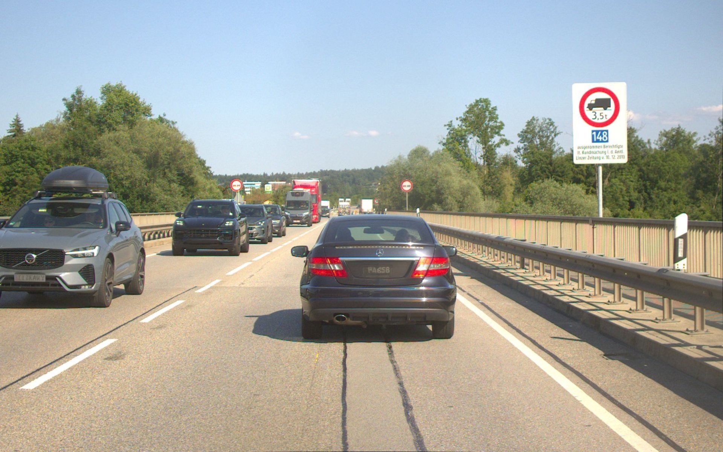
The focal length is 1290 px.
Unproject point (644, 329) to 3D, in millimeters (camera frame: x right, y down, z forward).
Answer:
(3182, 1191, 14366)

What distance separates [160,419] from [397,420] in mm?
1694

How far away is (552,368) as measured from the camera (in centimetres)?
1218

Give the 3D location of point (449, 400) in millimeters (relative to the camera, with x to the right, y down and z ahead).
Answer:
(722, 1419, 10257)

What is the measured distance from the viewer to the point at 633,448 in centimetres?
813

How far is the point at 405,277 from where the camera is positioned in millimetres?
13041

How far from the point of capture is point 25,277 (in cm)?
1789

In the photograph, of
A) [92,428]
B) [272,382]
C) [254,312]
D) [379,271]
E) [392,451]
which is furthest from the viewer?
[254,312]

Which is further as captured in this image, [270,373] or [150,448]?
[270,373]

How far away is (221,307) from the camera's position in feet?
63.8

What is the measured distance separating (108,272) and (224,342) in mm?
4455

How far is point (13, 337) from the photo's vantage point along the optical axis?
14816 millimetres

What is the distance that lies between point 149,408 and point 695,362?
482 cm

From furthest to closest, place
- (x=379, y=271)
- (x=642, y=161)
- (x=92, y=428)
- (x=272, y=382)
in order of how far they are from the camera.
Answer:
1. (x=642, y=161)
2. (x=379, y=271)
3. (x=272, y=382)
4. (x=92, y=428)

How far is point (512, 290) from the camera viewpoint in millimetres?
23471

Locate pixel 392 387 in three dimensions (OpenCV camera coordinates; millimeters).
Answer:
(285, 1392, 10932)

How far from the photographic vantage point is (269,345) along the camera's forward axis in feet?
46.3

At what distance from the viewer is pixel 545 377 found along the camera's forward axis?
453 inches

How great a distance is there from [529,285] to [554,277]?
116 cm

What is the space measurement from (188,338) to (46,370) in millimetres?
3158

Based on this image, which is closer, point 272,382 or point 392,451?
point 392,451

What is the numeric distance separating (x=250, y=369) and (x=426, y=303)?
1964mm

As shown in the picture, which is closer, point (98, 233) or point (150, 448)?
point (150, 448)
